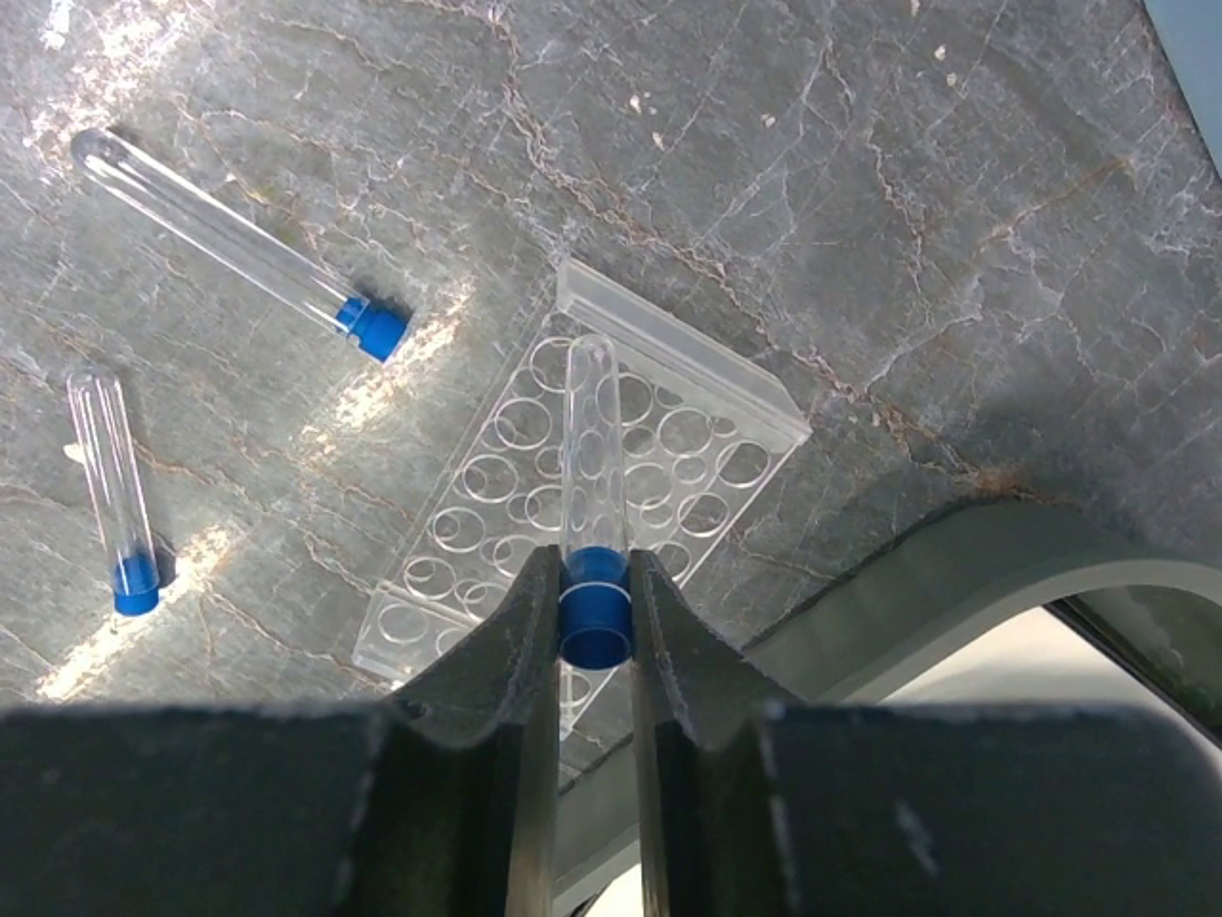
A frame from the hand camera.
camera depth of the blue-capped test tube near (96, 392)	21cm
